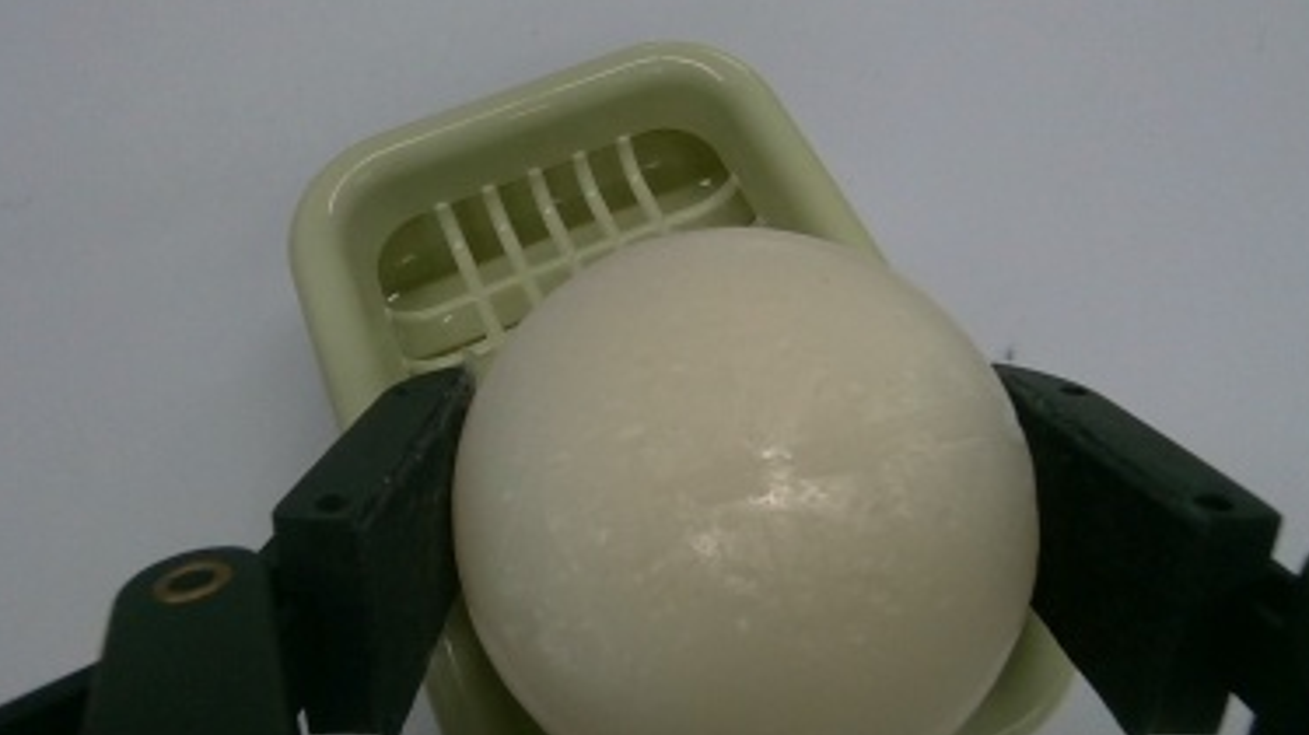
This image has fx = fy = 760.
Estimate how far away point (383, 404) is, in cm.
8.7
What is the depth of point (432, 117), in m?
0.13
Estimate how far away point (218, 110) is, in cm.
16.7
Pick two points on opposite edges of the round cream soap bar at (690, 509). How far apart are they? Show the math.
True size ≈ 6.1 cm
Opposite edges: (456, 509), (1034, 509)
Size in pixels = 1034 - 456 = 578 px
